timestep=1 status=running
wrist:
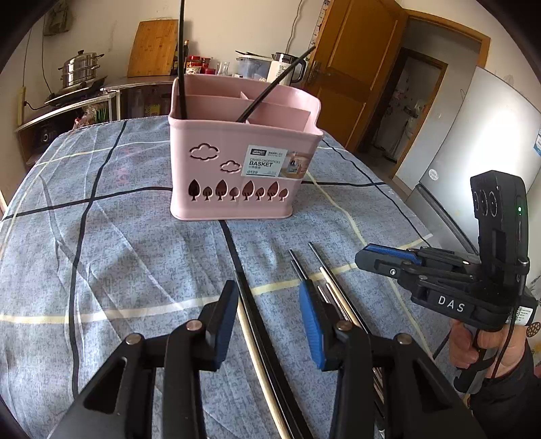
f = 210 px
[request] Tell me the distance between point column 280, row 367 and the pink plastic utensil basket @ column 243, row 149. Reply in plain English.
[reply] roughly 18.3 cm
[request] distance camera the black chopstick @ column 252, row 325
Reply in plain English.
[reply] Looks like 15.2 cm.
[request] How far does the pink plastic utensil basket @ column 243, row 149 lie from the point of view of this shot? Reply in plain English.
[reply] 17.3 cm or so.
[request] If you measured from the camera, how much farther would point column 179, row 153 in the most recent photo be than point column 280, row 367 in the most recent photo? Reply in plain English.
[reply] by 2.6 cm
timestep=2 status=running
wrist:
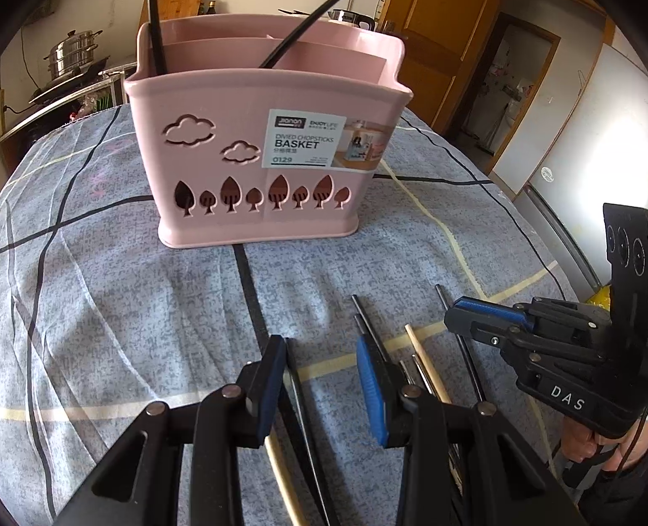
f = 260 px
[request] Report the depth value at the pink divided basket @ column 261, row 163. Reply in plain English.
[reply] 12.6 cm or so.
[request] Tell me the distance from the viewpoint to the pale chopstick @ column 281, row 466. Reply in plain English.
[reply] Roughly 8.9 cm.
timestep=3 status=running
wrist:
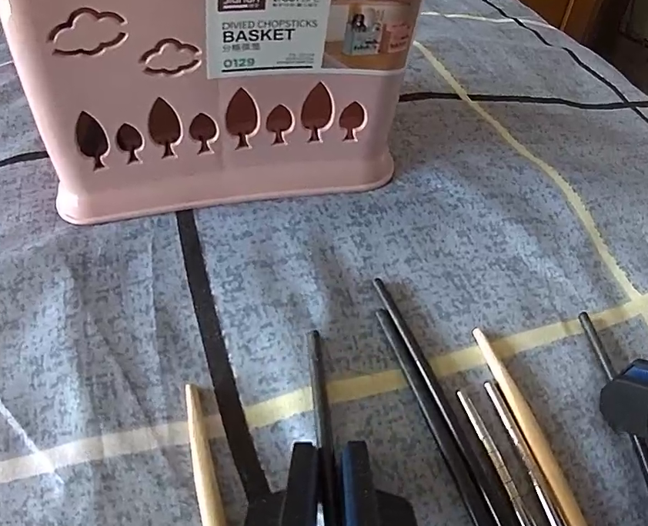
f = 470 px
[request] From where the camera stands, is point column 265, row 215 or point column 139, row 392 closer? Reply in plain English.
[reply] point column 139, row 392
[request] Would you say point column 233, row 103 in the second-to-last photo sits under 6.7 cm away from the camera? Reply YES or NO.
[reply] NO.
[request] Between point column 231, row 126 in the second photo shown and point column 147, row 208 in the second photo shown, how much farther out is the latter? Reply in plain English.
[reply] That's about 5.6 cm.
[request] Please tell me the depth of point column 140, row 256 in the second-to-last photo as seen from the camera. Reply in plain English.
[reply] 13.5 cm from the camera.
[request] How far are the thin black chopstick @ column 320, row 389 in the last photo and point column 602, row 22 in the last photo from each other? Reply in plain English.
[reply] The distance is about 334.7 cm.
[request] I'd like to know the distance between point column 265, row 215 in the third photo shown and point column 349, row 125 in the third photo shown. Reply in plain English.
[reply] My estimate is 4.8 cm.
